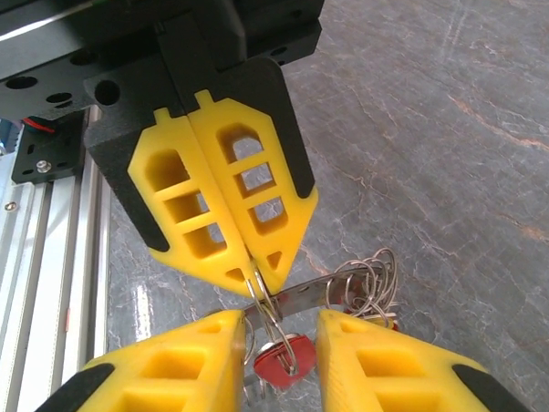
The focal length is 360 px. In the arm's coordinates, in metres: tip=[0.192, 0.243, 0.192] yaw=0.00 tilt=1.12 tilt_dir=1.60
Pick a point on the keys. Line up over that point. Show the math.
Keys: pixel (284, 363)
Going straight down, the gripper lands at: (286, 353)
Error right in the picture ≈ -0.001 m
Error up in the picture ≈ -0.002 m
Picture right, in the arm's axes = (cos(yaw), sin(yaw)) = (cos(0.00), sin(0.00)) = (1.000, 0.000)
Picture up, in the arm's axes = (-sin(yaw), cos(yaw)) = (0.000, 1.000)
Move = error right * picture right + error up * picture up = -0.001 * (1.000, 0.000) + (-0.002) * (0.000, 1.000) = (-0.001, -0.002) m
New position = tip + move = (0.192, 0.243) + (-0.001, -0.002) = (0.191, 0.241) m
Distance to move = sqrt((-0.001)^2 + (-0.002)^2) = 0.002 m
Lined up to begin with (within 0.02 m)? 0.002 < 0.02, so yes
